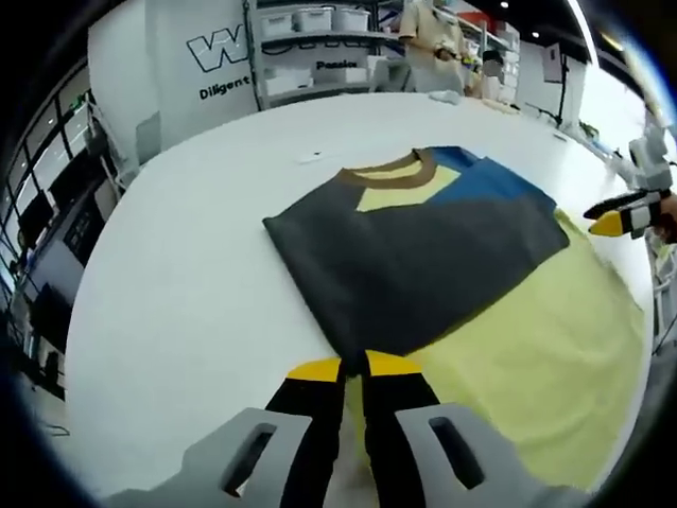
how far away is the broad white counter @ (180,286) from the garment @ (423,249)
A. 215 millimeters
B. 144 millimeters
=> A
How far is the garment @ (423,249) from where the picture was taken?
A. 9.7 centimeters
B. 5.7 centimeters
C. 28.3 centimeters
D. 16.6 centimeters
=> D
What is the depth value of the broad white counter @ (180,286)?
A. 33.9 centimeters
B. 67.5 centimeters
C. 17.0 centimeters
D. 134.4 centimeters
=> C
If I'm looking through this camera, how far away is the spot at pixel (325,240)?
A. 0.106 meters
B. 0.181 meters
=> B
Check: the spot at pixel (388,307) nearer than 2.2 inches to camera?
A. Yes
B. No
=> B
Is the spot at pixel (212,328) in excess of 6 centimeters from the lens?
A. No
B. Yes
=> B
